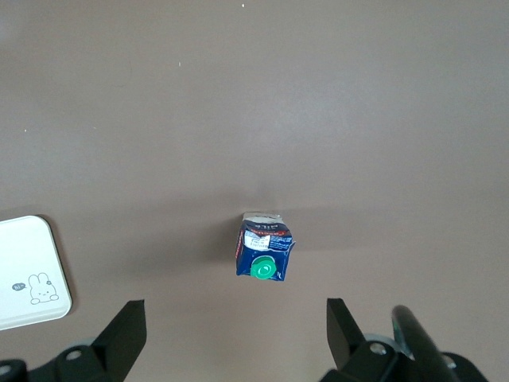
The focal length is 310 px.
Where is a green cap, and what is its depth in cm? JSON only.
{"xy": [264, 270], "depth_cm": 41.1}
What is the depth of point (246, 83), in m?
0.578
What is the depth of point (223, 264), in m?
0.628
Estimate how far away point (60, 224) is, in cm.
61.7
